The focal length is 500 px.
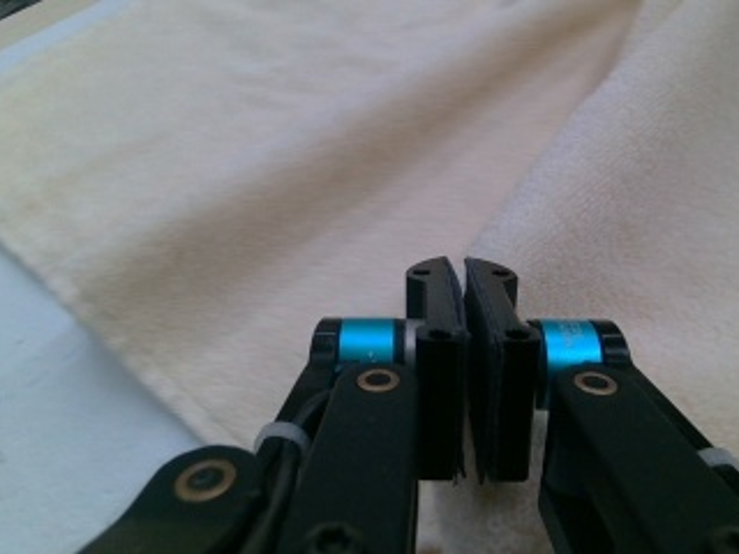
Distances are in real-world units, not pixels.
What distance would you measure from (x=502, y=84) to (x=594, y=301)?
0.415ft

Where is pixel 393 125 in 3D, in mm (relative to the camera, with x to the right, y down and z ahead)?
(11, -69, 227)

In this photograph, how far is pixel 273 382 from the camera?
0.540 ft

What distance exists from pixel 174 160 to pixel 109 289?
0.07 m

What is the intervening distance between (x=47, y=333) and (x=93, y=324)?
0.02 metres

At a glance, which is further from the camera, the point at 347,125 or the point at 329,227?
the point at 347,125

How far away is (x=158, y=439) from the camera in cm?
15.8

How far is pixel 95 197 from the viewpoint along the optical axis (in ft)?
0.72

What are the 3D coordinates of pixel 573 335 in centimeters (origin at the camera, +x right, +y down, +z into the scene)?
(3.5, 1.0, 8.3)

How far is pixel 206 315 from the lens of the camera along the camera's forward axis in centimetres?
18.1

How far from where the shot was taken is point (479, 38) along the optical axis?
9.54 inches

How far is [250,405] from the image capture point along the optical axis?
0.529 feet

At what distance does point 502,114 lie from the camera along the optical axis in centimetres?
22.7

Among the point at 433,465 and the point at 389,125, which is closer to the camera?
the point at 433,465

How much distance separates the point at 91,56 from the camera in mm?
283

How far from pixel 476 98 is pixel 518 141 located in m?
0.03

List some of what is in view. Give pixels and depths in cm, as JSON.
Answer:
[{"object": "towel", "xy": [266, 174], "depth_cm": 20.7}]

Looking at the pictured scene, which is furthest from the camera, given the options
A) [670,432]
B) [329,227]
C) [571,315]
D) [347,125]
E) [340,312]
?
[347,125]
